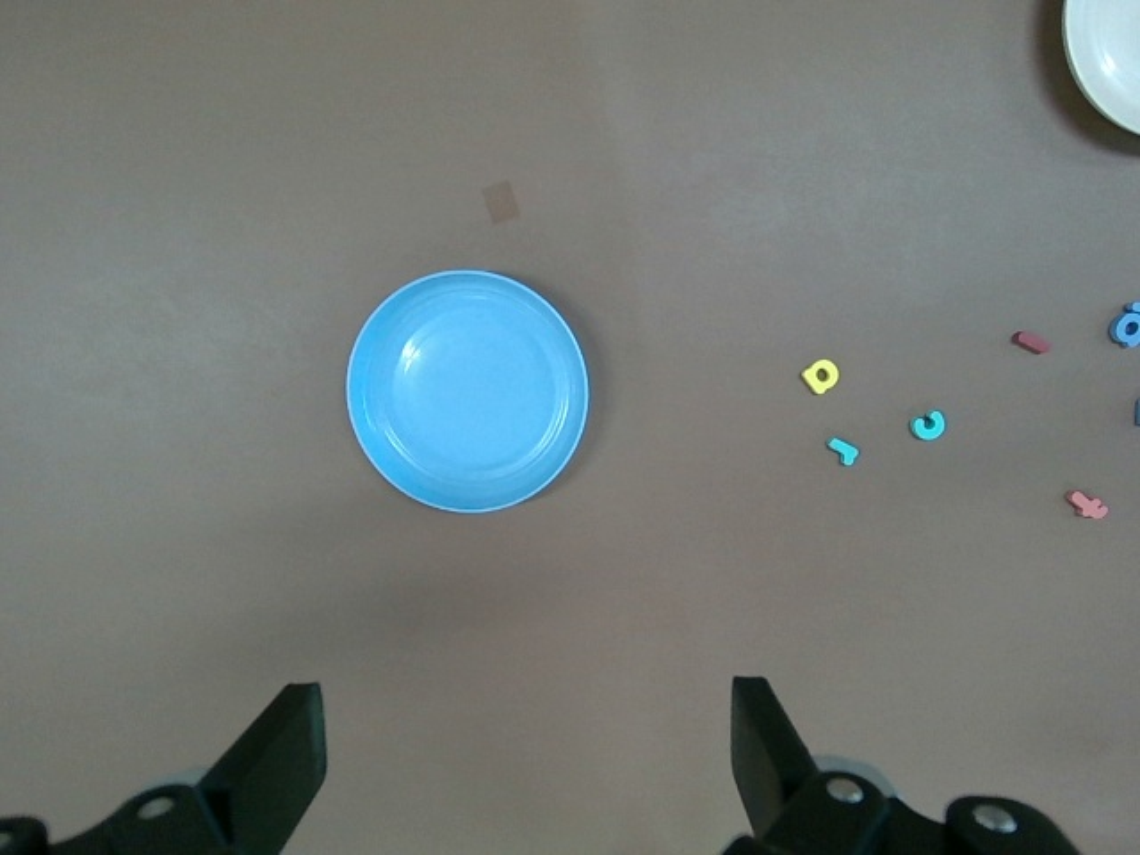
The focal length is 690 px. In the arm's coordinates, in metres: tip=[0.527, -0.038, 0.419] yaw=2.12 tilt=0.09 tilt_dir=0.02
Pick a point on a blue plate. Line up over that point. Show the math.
Blue plate: at (469, 387)
Where the gripper would land: (587, 423)
Error right in the image: about -0.098 m
Error up in the image: about 0.033 m
Image right, in the arm's axes = (cos(yaw), sin(yaw)) = (cos(2.12), sin(2.12)) = (-0.522, 0.853)
Image up, in the arm's axes = (-sin(yaw), cos(yaw)) = (-0.853, -0.522)
Move = error right * image right + error up * image up = -0.098 * (-0.522, 0.853) + 0.033 * (-0.853, -0.522) = (0.023, -0.101) m
New position = tip + move = (0.527, -0.038) + (0.023, -0.101) = (0.550, -0.139) m
Distance to move = sqrt(0.023^2 + (-0.101)^2) = 0.104 m
Lined up before moving (within 0.02 m)? 0.104 >= 0.02, so no
